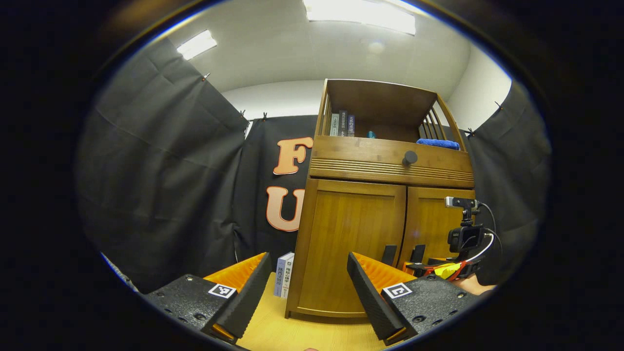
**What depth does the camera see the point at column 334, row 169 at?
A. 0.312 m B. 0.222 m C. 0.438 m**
C

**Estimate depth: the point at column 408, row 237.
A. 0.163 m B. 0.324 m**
B

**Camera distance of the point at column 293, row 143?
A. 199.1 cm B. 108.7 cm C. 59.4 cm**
B

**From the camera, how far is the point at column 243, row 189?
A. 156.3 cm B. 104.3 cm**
B

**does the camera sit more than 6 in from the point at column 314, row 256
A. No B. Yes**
B

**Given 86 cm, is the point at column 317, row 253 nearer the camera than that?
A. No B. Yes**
B

